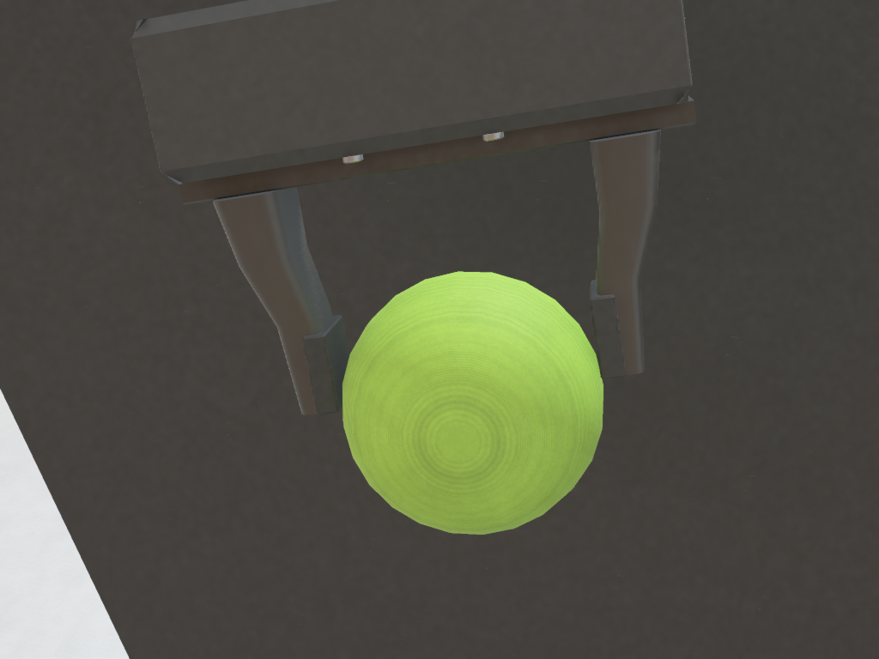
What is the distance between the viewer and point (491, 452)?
284 millimetres

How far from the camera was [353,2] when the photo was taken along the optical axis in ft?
0.911

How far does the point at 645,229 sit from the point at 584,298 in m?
0.165

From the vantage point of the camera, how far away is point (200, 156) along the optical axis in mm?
291

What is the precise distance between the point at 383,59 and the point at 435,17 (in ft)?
0.050

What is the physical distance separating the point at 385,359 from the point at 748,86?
0.545 ft

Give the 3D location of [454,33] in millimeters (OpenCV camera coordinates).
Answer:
(3, -67, 276)

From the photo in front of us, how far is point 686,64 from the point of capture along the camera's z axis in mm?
271

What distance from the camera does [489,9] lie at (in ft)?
0.899

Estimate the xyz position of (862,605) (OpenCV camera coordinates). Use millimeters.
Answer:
(165, 108, 477)

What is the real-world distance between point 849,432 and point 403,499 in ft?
0.686

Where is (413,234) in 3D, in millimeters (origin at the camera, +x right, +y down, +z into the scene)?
(-10, -37, 474)

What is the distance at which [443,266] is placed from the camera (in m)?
0.476

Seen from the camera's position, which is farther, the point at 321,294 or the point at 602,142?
the point at 321,294

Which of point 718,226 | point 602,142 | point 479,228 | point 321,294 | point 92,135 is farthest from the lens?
point 92,135

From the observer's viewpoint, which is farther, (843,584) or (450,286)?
(843,584)

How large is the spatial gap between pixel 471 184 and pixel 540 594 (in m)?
0.206

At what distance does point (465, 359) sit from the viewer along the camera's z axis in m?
0.283

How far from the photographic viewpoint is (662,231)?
42.6 cm

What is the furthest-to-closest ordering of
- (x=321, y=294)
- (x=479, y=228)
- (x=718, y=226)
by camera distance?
1. (x=479, y=228)
2. (x=718, y=226)
3. (x=321, y=294)

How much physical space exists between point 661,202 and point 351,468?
21.5 cm

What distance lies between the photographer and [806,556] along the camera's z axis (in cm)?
47.6

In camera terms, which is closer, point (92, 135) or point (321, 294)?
point (321, 294)
